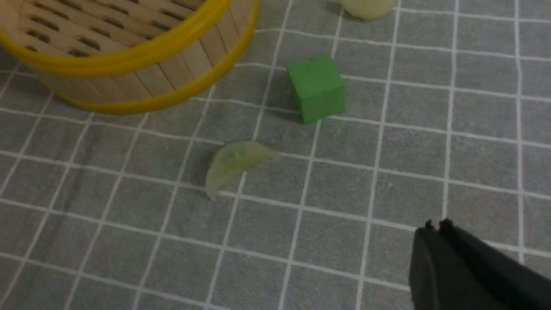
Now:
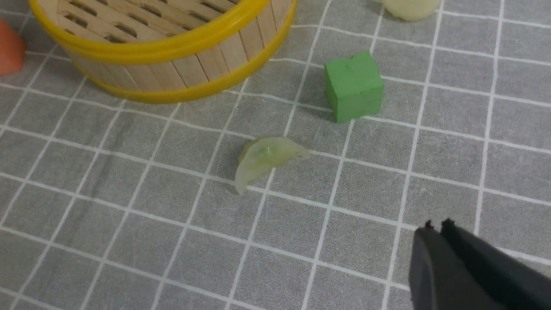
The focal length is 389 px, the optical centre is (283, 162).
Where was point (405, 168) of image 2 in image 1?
[372, 164]
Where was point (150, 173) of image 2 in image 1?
[121, 184]
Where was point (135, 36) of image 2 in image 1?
[98, 49]
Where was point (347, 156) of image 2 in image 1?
[315, 156]
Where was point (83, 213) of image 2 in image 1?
[57, 228]
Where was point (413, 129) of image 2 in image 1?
[378, 126]
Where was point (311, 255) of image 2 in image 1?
[285, 256]
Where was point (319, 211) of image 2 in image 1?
[291, 211]
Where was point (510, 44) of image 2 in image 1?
[466, 38]
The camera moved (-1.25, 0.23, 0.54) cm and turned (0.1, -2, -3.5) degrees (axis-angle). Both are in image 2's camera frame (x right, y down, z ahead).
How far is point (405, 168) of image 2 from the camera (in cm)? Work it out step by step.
Same point in image 1: (372, 164)
Lens distortion: small
With the camera's turn undone = (372, 164) rotated by (-0.1, 2, 3.5) degrees = (386, 171)
Parallax in x = 386 - 405 = -19 px
Pixels from centre = 386 - 283 = 103 px
Depth = (focal length · move right - pixels from centre · move ahead) / parallax = (389 · (-1.25) - 103 · 0.54) / (-19) = (-486.25 - 55.62) / (-19) = -541.87 / (-19) = 28.5 cm
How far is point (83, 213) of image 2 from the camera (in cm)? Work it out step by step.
Same point in image 1: (57, 228)
Lens distortion: small
With the camera's turn undone = (57, 228) rotated by (-0.1, 2, 3.5) degrees = (71, 214)
Parallax in x = 71 - 83 = -12 px
Pixels from centre = 71 - 283 = -212 px
Depth = (focal length · move right - pixels from centre · move ahead) / parallax = (389 · (-1.25) - (-212) · 0.54) / (-12) = (-486.25 - (-114.48)) / (-12) = -371.77 / (-12) = 31.0 cm
